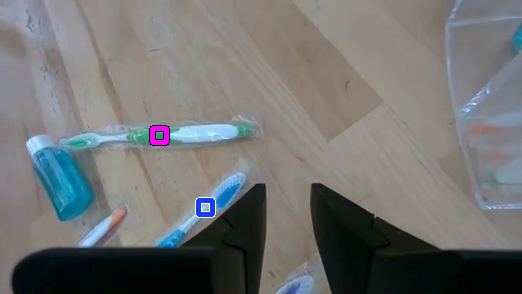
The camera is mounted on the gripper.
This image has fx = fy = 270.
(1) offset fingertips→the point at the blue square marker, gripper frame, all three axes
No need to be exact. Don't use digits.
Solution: left: fifty-five millimetres, down: fifty-eight millimetres, forward: seventy-eight millimetres
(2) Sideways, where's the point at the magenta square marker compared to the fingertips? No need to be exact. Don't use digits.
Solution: left: one hundred millimetres
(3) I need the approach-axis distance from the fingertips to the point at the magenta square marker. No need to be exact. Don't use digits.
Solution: one hundred twenty-one millimetres
